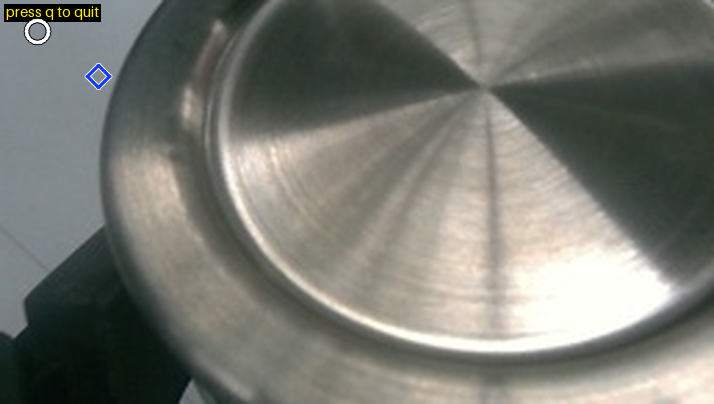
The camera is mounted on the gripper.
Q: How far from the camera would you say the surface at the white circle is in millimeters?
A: 241
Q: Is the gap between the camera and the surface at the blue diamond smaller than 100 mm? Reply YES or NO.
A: NO.
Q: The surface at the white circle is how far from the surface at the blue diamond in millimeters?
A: 40
